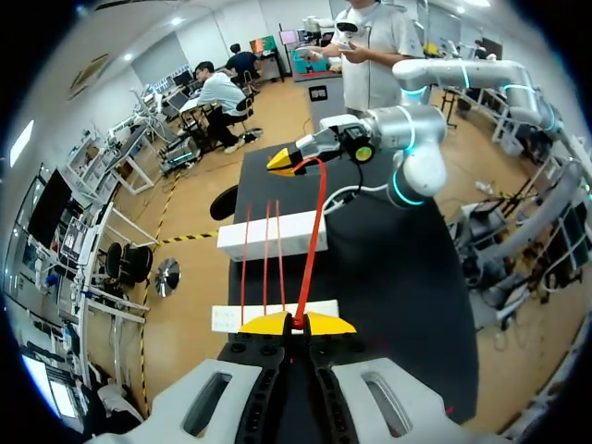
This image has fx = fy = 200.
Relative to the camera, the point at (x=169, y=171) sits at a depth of 237.5 cm.
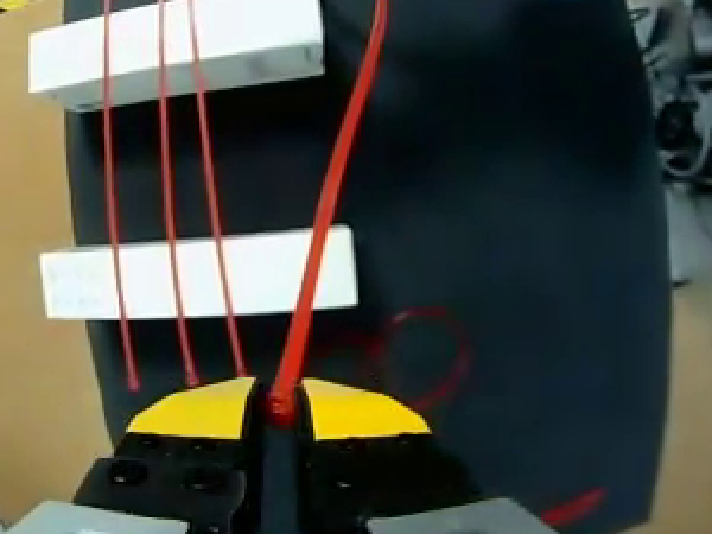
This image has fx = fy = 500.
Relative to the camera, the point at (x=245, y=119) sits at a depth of 49.4 cm.
